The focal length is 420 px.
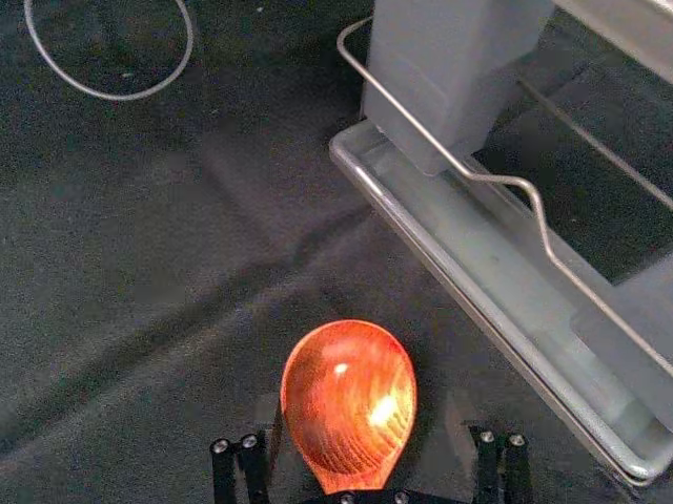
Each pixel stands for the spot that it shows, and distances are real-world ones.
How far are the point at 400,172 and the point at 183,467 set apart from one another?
0.204 meters

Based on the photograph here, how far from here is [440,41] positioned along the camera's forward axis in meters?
0.159

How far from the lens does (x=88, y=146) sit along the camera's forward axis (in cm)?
28.8

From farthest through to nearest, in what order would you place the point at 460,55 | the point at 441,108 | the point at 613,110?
the point at 613,110 → the point at 441,108 → the point at 460,55

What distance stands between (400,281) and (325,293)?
0.045 metres

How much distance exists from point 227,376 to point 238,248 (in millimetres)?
77

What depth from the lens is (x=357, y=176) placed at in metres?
0.261

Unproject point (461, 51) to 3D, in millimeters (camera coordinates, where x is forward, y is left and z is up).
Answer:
(154, -47, 76)

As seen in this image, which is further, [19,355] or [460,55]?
[19,355]

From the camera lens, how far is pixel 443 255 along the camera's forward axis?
238 millimetres

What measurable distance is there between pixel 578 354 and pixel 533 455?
0.057 meters

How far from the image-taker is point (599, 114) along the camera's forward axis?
335 mm

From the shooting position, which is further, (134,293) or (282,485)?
(134,293)

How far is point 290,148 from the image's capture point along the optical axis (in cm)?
28.5

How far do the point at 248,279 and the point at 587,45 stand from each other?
34.8 cm

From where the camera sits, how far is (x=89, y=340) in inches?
9.23

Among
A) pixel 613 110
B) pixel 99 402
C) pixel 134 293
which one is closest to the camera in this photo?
pixel 99 402

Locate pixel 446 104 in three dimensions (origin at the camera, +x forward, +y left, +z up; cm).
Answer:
(17.6, -4.7, 6.4)

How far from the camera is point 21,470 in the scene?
0.676 feet

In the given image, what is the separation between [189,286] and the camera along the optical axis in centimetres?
24.7

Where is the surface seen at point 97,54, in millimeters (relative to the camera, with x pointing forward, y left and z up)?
(321, 187, 156)

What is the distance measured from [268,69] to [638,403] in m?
0.313
